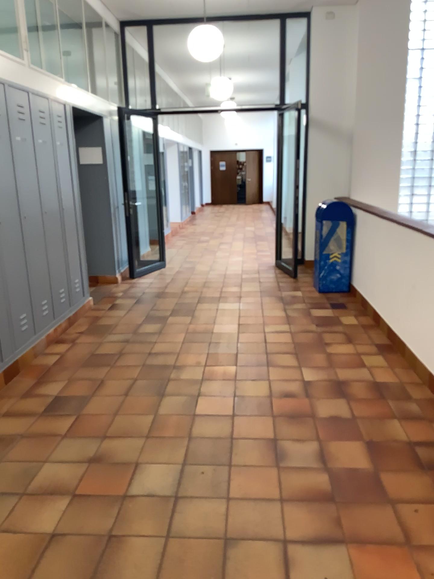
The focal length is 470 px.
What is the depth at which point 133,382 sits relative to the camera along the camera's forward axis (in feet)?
11.4

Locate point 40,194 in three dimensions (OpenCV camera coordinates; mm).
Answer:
(-1530, -773, 4141)

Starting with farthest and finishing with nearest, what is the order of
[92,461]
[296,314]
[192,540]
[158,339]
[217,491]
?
[296,314] → [158,339] → [92,461] → [217,491] → [192,540]

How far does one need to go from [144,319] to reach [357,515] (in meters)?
3.16

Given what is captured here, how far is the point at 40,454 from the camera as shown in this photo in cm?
261

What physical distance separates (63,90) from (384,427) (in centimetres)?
405

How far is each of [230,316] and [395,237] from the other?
1788 millimetres

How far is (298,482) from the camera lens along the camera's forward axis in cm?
233

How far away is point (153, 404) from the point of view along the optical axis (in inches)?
123

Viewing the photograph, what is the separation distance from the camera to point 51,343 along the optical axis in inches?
167

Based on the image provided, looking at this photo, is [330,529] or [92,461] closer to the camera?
[330,529]

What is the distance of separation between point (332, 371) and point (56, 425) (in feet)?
6.52

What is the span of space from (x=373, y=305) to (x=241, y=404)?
213 cm

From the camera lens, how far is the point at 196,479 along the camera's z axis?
7.75 ft

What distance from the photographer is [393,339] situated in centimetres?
418

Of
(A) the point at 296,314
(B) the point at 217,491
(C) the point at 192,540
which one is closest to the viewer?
(C) the point at 192,540

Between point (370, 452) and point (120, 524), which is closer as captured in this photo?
point (120, 524)

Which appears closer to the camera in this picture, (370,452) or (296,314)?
(370,452)

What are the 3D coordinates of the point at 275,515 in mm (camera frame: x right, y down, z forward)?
(266, 1034, 2111)

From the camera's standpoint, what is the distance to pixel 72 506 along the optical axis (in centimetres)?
219

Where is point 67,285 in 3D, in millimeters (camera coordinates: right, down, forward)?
(-1497, 19, 4793)

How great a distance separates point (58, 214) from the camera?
4.54 metres

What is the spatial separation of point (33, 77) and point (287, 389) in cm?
329
